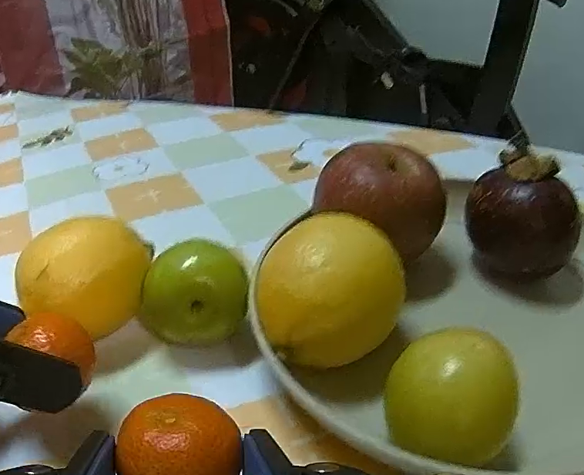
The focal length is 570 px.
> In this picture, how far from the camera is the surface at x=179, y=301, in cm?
Roughly 22.3 cm.
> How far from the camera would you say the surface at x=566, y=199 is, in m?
Roughly 0.243 m.
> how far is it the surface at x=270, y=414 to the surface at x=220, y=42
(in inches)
Roughly 43.5 in.
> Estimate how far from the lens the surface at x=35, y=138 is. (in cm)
Roughly 48.3 cm.
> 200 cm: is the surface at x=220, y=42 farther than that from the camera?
No.
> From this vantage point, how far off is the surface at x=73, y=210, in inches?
Roughly 14.1 in.
